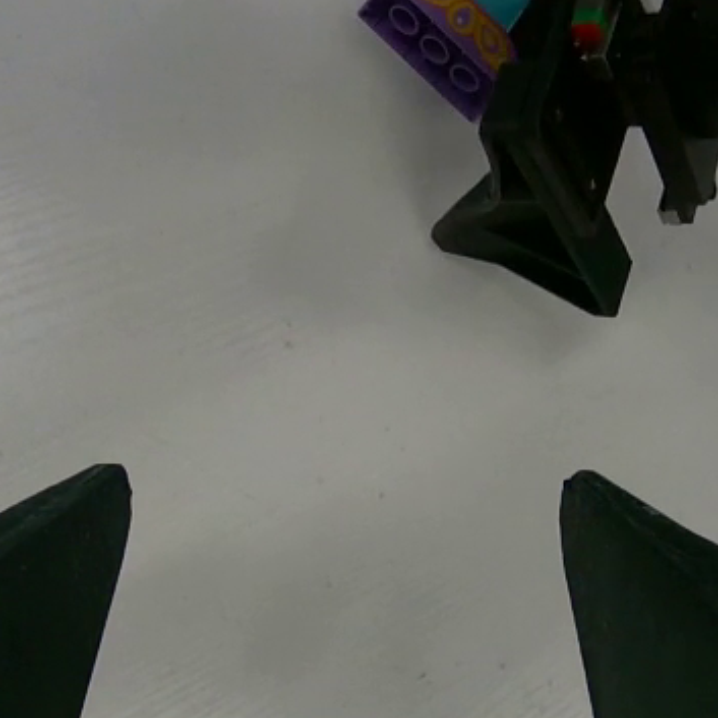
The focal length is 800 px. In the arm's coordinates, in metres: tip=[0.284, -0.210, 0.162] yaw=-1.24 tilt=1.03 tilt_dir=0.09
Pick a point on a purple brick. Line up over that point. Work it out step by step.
Purple brick: pixel (420, 11)
Spot straight below the gripper: (199, 478)
Error right in the image: about 0.070 m
Error up in the image: about 0.174 m
Image right, in the arm's axes = (cos(yaw), sin(yaw)) = (cos(-1.24), sin(-1.24)) = (0.325, -0.946)
Image up, in the arm's axes = (-sin(yaw), cos(yaw)) = (0.946, 0.325)
Move = error right * image right + error up * image up = 0.070 * (0.325, -0.946) + 0.174 * (0.946, 0.325) = (0.187, -0.010) m
Target = tip + move = (0.284, -0.210) + (0.187, -0.010) = (0.471, -0.220) m
Length of the move = sqrt(0.187^2 + (-0.010)^2) = 0.187 m
Lined up before moving (within 0.02 m)? 0.187 >= 0.02, so no
